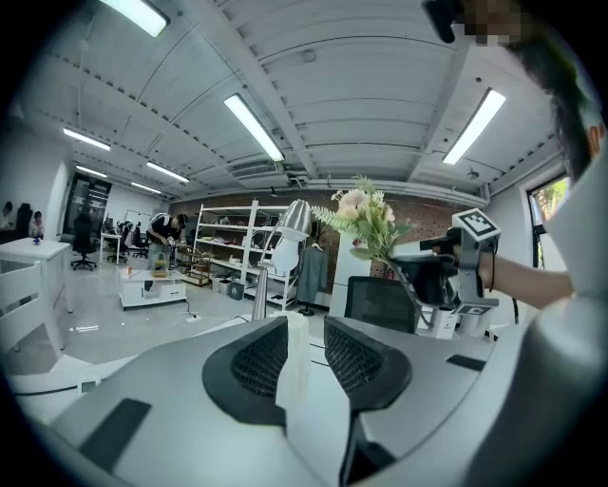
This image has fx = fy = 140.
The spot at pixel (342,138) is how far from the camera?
~1839 mm
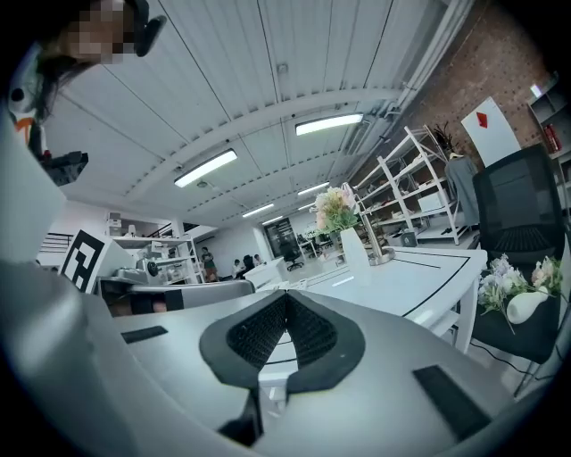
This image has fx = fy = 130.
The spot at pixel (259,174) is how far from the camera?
~3299 mm
